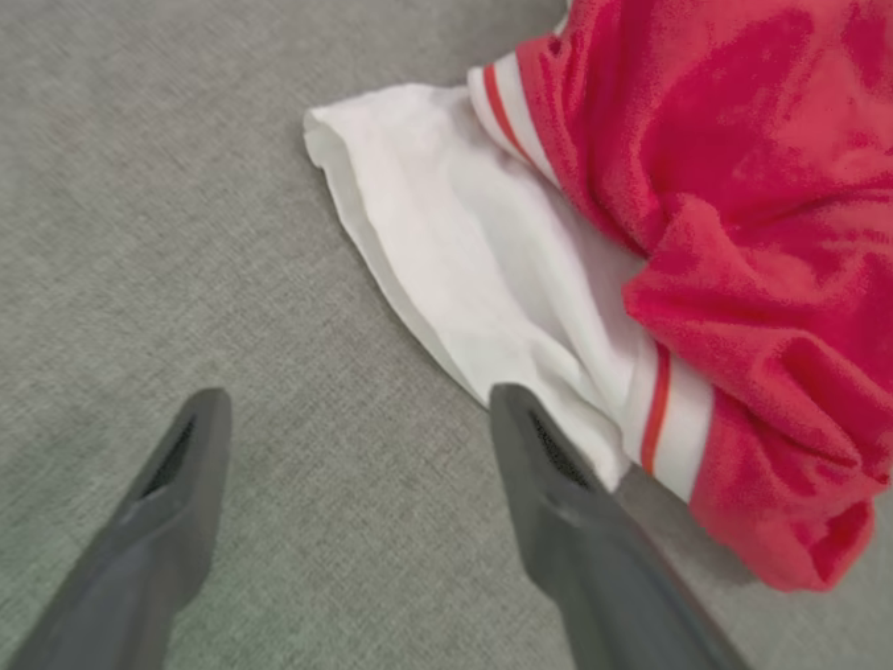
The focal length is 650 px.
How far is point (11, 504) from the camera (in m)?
0.139
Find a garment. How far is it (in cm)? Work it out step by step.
Location: (839, 282)
Edge pixels: (565, 20), (889, 468)
Apparent size = sqrt((889 - 565)**2 + (468 - 20)**2) = 553 px
Real size ~ 14.0 cm
Distance from the camera = focal length * real size / apparent size = 650 * 14.0 / 553 = 16.5 cm
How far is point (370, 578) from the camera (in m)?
0.154
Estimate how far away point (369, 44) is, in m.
0.209
